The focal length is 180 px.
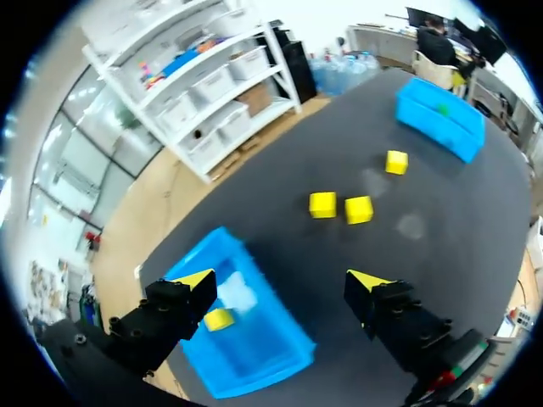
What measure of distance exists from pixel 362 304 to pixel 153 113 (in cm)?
182.7

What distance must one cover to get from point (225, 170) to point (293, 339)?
61.10 inches

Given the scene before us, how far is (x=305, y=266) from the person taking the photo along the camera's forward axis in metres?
0.262

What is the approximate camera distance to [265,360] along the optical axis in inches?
7.94

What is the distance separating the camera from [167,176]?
189.3 cm

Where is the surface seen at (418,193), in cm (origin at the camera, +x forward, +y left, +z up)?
(24.7, -24.6, 2.4)

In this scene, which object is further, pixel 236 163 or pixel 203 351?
pixel 236 163

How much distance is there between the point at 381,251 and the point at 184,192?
1.782 meters

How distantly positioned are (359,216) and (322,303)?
0.139 m

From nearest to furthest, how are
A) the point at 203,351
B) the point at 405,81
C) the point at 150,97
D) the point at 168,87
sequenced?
1. the point at 203,351
2. the point at 405,81
3. the point at 150,97
4. the point at 168,87

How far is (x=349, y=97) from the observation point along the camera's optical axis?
0.419 metres

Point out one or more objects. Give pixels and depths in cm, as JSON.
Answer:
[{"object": "yellow cube", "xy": [219, 319], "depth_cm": 23.2}]

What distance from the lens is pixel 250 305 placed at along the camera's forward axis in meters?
0.253

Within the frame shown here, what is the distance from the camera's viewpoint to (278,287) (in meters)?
0.259

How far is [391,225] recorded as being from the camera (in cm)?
24.4

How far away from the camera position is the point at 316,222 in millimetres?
289

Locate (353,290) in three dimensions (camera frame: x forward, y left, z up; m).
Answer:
(0.092, -0.044, -0.050)

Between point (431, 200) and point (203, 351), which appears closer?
point (203, 351)
